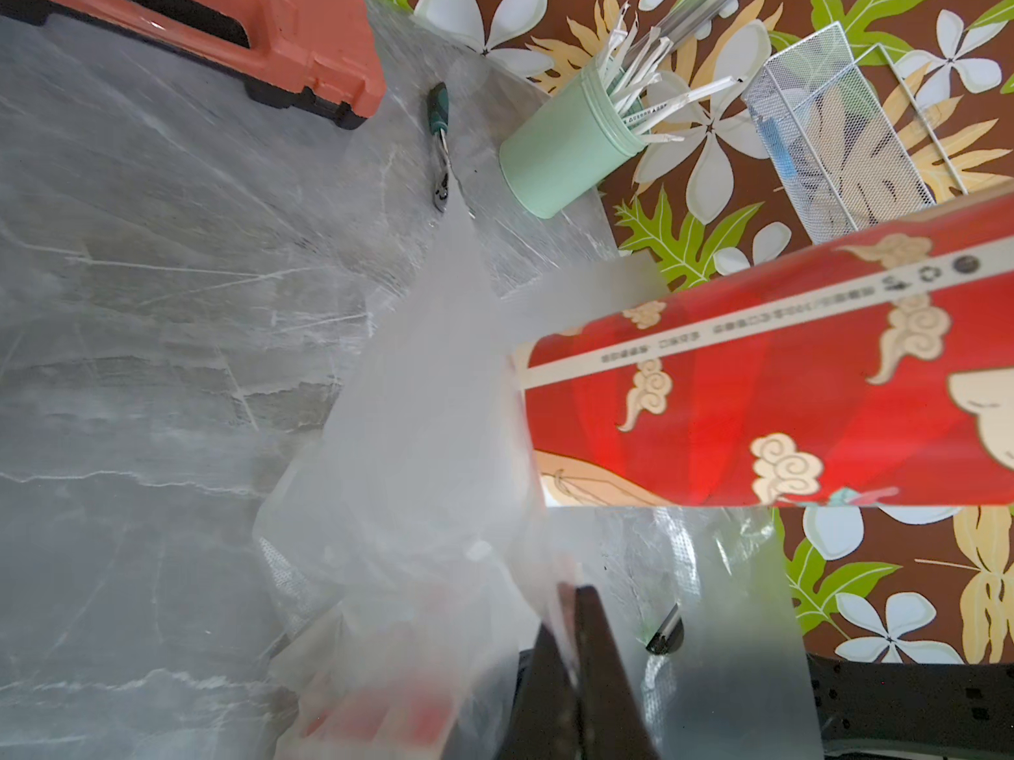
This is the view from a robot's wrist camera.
Q: What is the maximum extent of the green cup at (575, 141)?
A: 58.0 cm B: 29.4 cm C: 14.9 cm
A: C
